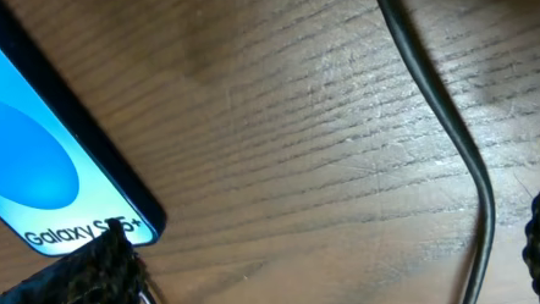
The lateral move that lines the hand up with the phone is 10.9cm left.
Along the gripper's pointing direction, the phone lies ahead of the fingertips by 5.3cm.
